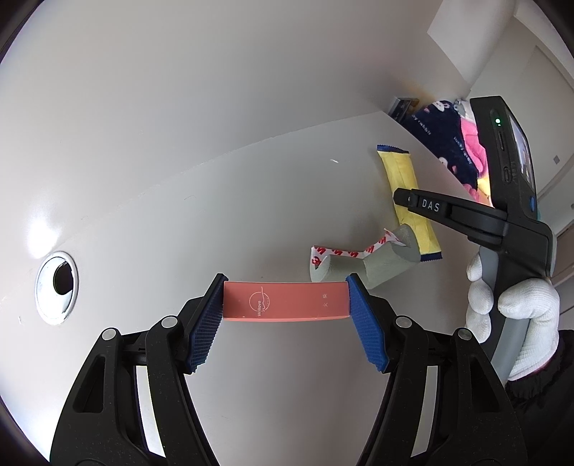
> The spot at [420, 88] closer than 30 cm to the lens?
No
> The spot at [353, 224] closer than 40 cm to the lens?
Yes
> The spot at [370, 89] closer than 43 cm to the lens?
Yes
